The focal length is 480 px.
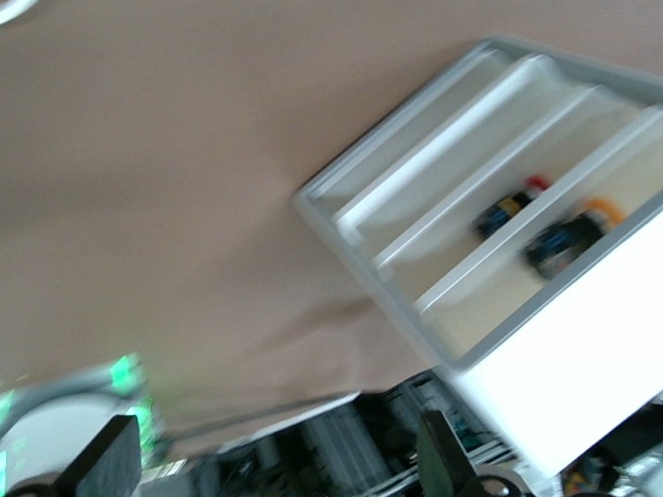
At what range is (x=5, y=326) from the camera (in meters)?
0.47

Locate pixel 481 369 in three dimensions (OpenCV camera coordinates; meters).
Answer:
(0.109, 0.088, 0.353)

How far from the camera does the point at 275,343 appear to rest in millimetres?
661

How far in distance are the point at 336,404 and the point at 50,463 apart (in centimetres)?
44.6

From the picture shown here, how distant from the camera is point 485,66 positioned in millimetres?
516

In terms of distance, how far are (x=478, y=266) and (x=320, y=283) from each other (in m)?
0.28

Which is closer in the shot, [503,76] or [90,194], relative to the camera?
[90,194]

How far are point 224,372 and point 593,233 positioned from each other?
480mm

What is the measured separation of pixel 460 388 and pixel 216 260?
304 mm

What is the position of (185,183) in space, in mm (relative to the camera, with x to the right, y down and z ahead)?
(-146, -66, 469)

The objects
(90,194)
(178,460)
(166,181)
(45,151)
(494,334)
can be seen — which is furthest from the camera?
(178,460)

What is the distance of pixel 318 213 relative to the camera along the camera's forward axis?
50.4 cm

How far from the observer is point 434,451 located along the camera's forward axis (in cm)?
12.9

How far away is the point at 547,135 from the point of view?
437mm

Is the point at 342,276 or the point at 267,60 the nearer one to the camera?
the point at 267,60

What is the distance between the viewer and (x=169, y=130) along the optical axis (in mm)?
433

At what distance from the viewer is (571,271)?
353mm

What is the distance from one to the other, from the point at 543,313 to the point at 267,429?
21.76 inches

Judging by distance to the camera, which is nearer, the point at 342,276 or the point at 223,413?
the point at 342,276

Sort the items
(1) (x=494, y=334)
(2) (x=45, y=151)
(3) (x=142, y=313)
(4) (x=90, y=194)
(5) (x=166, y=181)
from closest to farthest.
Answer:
(1) (x=494, y=334), (2) (x=45, y=151), (4) (x=90, y=194), (5) (x=166, y=181), (3) (x=142, y=313)

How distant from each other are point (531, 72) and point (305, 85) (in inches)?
8.68

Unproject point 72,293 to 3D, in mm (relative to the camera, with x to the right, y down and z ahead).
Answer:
(-268, 46, 479)

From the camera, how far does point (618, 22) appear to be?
0.61 m
